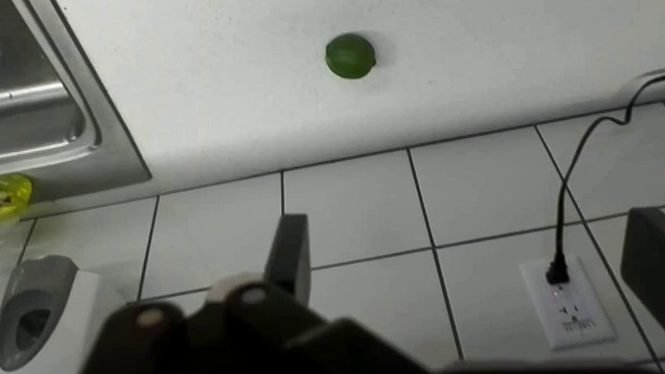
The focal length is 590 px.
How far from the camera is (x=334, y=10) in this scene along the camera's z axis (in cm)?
74.3

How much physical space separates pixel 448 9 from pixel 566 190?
0.988 ft

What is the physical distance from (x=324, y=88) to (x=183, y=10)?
0.215m

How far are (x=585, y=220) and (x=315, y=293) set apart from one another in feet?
1.216

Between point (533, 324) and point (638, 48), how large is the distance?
0.437 metres

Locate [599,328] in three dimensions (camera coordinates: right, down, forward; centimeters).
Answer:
(30.3, 16.0, 66.0)

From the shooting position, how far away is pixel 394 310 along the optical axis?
72.9 centimetres

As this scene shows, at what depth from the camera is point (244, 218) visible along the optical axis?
2.904ft

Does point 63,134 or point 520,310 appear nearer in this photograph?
point 520,310

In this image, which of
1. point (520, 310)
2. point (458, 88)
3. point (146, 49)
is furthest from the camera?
point (458, 88)

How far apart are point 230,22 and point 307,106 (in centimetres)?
16.9

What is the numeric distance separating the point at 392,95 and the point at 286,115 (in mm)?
157

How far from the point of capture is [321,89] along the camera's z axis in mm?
831

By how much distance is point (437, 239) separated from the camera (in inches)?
31.21

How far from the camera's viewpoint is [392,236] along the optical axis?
0.809 meters

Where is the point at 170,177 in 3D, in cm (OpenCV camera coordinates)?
(-25.4, -1.6, 93.0)

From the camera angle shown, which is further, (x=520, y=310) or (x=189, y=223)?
(x=189, y=223)

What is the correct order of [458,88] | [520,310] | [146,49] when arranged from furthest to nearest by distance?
[458,88] > [146,49] > [520,310]

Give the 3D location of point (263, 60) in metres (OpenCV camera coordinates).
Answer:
(-0.093, -0.170, 0.789)

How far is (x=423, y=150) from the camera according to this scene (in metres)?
0.912

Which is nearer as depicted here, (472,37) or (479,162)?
(472,37)

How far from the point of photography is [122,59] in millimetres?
774

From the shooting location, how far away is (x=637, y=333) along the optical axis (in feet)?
2.134
